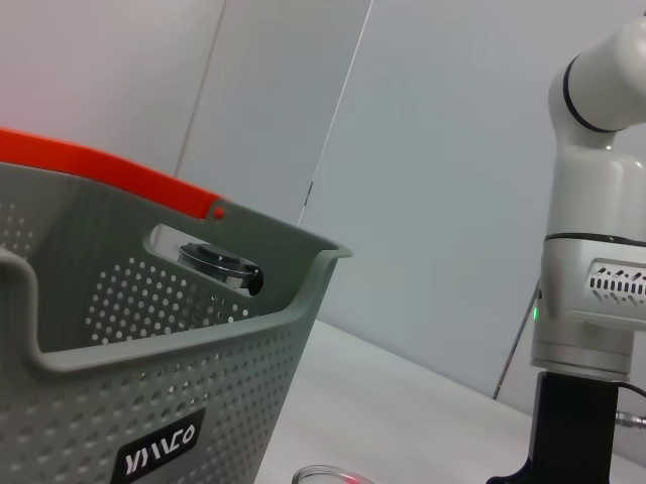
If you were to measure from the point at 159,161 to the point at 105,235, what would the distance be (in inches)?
6.22

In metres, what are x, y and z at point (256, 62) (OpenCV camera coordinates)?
(-0.072, -0.223, 0.746)

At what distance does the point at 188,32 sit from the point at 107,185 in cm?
20.0

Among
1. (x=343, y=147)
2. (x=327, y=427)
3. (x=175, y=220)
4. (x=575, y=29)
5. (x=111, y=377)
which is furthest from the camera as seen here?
(x=343, y=147)

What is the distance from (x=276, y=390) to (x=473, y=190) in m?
0.631

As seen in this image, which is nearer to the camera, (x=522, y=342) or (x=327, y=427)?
(x=327, y=427)

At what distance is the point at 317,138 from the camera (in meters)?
0.983

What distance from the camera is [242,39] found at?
27.66 inches

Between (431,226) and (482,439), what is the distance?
34.5 cm

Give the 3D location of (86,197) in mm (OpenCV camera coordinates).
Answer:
(-186, -40, 499)

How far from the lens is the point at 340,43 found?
0.941 m

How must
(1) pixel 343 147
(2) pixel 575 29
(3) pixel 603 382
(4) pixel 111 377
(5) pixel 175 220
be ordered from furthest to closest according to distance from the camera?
(1) pixel 343 147 > (2) pixel 575 29 > (5) pixel 175 220 > (3) pixel 603 382 > (4) pixel 111 377

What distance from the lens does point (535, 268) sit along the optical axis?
89.4 cm

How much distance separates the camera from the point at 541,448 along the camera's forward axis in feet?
1.400

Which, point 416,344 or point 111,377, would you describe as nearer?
point 111,377

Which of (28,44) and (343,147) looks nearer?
(28,44)

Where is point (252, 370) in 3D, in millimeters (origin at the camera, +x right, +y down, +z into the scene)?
(-35, 68, 334)

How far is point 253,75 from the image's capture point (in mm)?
748

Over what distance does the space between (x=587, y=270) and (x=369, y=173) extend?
0.588 metres

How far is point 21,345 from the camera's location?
17.9 centimetres

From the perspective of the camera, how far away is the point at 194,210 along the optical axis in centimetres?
48.6

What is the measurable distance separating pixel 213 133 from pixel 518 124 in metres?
0.460

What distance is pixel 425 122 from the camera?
96.0 cm
